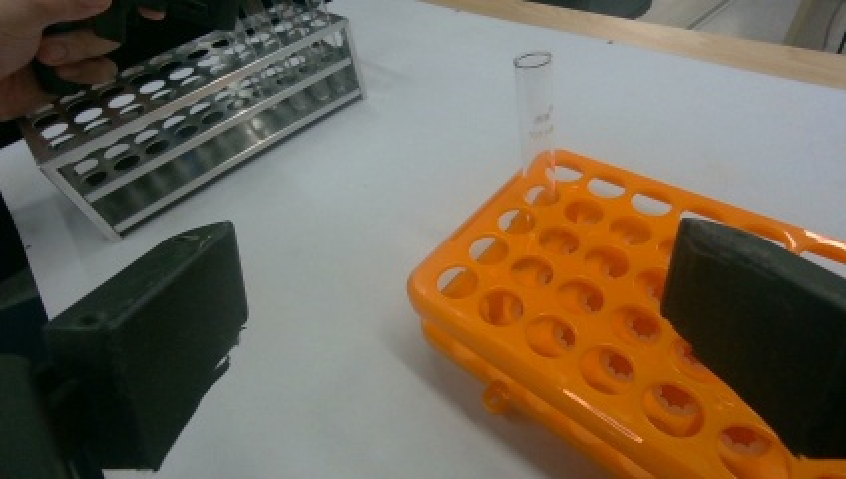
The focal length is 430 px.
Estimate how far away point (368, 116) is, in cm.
38.6
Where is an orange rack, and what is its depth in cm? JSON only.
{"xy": [535, 290], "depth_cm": 17.9}
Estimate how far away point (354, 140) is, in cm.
36.3
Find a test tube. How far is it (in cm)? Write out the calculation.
Pixel: (533, 64)
Endpoints: (519, 127), (553, 126)
Apparent size = √((553 − 519)² + (127 − 126)²) = 34 px
Physical size ≈ 1.4 cm
Depth = focal length × physical size ÷ apparent size = 430 × 1.4 ÷ 34 = 17.7 cm
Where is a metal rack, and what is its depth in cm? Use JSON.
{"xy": [150, 150], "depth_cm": 32.2}
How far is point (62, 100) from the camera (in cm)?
32.3
